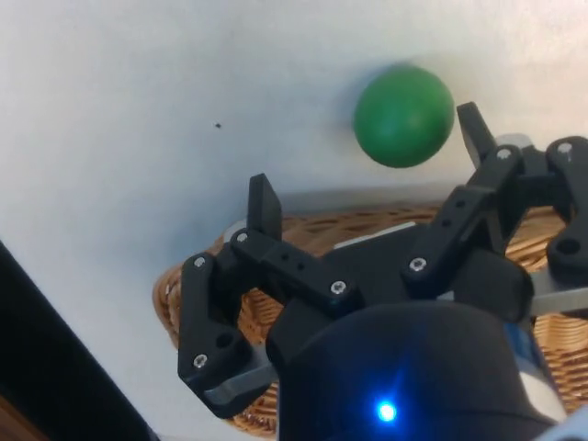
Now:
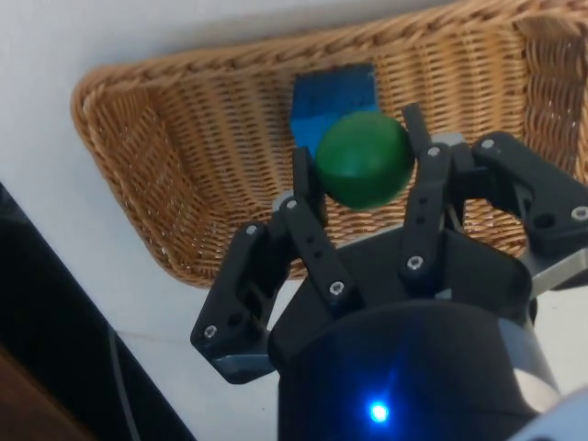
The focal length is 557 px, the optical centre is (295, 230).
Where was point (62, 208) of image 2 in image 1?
[117, 333]
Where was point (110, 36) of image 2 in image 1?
[192, 200]
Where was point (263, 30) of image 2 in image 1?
[355, 203]
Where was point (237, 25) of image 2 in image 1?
[328, 198]
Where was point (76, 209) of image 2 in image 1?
[131, 335]
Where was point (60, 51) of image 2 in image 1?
[135, 210]
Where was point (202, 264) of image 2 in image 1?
[263, 412]
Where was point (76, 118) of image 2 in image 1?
[158, 304]
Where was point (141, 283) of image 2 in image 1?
[188, 396]
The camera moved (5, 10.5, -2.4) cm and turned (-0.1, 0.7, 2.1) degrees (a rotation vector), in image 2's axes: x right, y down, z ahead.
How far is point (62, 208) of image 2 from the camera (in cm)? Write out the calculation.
In image 1: (117, 333)
Lens distortion: small
Without the rotation = (117, 333) rotated by (0.1, -0.7, -2.1) degrees = (113, 339)
Parallax in y = 339 − 208 = 131 px
Pixels from centre = 339 − 230 = 109 px
Depth = (focal length × move down − pixels from centre × move ahead) ÷ parallax = (557 × 10.5 − 109 × (-2.4)) ÷ 131 = (5848.5 − (-261.6)) ÷ 131 = 6110.1 ÷ 131 = 46.6 cm
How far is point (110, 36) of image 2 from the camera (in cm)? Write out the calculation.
In image 1: (192, 200)
Lens distortion: small
Without the rotation = (192, 200) rotated by (0.1, -0.7, -2.1) degrees = (184, 203)
Parallax in y = 203 − 36 = 167 px
Pixels from centre = 203 − 230 = -27 px
Depth = (focal length × move down − pixels from centre × move ahead) ÷ parallax = (557 × 10.5 − (-27) × (-2.4)) ÷ 167 = (5848.5 − 64.8) ÷ 167 = 5783.7 ÷ 167 = 34.6 cm
